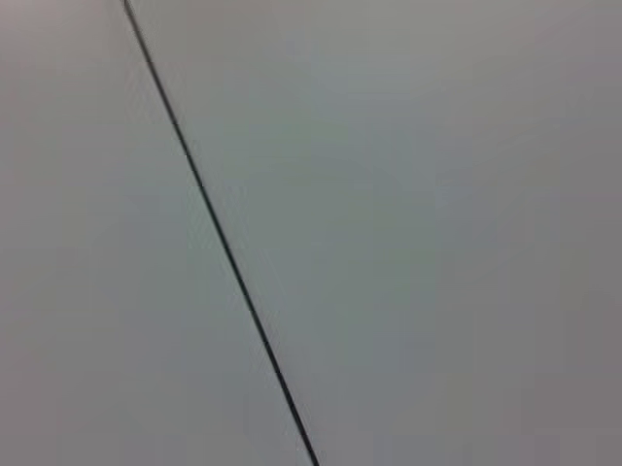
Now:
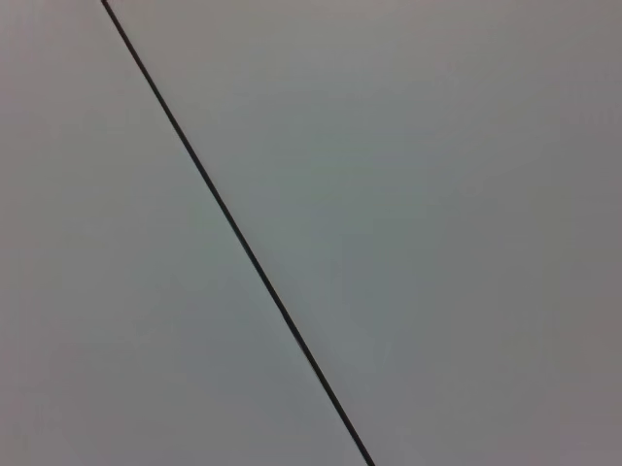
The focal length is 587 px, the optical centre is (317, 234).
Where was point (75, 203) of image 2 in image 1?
[111, 265]
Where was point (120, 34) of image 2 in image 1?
[174, 108]
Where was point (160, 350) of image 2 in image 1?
[173, 420]
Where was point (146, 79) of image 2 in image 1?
[192, 153]
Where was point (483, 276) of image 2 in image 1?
[497, 384]
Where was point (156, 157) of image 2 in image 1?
[193, 229]
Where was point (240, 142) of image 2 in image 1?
[274, 223]
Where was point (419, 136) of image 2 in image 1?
[446, 236]
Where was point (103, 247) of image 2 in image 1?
[132, 310]
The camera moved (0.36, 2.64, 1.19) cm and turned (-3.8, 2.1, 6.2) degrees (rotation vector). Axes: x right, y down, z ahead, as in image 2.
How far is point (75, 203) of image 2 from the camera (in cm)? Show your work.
Same point in image 1: (111, 265)
Lens distortion: small
Corrected for the turn = (111, 265) rotated by (3.8, -2.1, -6.2) degrees = (90, 250)
Parallax in y = 250 − 203 = 47 px
Pixels from centre = 250 − 234 = 16 px
Depth = (focal length × move down − pixels from centre × move ahead) / parallax = (587 × 2.64 − 16 × 1.19) / 47 = (1549.68 − 19.04) / 47 = 1530.64 / 47 = 32.6 cm
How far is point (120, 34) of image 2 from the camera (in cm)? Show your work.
Same point in image 1: (174, 108)
Lens distortion: small
Corrected for the turn = (174, 108) rotated by (3.8, -2.1, -6.2) degrees = (133, 83)
Parallax in y = 83 − 34 = 49 px
Pixels from centre = 83 − 234 = -151 px
Depth = (focal length × move down − pixels from centre × move ahead) / parallax = (587 × 2.64 − (-151) × 1.19) / 49 = (1549.68 − (-179.69)) / 49 = 1729.37 / 49 = 35.3 cm
